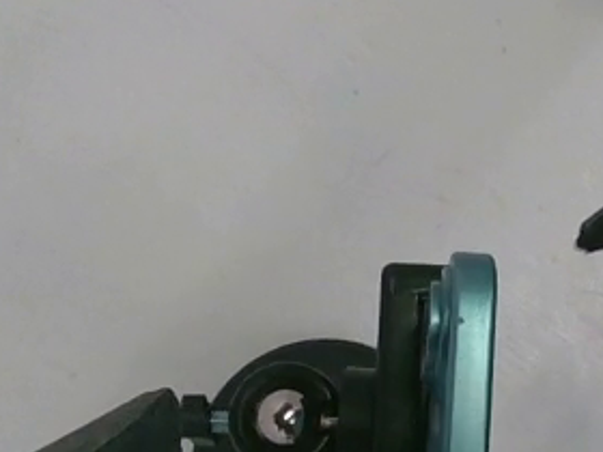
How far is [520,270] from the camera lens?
38.2cm

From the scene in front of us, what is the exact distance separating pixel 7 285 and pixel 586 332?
26.4 centimetres

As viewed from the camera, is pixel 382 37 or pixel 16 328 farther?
pixel 382 37

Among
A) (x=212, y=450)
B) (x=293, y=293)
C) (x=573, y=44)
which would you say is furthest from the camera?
(x=573, y=44)

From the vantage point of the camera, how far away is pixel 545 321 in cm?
37.3

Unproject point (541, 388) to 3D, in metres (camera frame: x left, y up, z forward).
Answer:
(-0.107, -0.072, 0.363)

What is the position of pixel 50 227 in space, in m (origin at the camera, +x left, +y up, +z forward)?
(0.113, -0.002, 0.412)

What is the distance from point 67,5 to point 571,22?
0.251 metres

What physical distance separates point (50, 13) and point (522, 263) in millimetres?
262

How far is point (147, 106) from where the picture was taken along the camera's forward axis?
428 mm

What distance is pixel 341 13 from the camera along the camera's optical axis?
0.436 m

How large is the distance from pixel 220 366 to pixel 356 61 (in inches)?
6.41

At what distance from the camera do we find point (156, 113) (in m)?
0.426

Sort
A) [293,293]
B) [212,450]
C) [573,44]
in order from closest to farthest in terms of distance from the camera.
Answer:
[212,450], [293,293], [573,44]

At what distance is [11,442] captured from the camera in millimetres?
380

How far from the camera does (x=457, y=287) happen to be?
140mm

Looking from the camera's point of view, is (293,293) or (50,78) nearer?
(293,293)

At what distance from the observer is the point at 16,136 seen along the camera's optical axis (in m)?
0.429

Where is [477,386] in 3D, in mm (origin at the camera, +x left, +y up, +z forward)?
(-29, -26, 135)

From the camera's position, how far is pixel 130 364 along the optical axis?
0.386m

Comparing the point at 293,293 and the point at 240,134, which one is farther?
the point at 240,134

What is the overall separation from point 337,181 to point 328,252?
3.5 cm

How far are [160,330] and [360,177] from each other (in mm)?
116
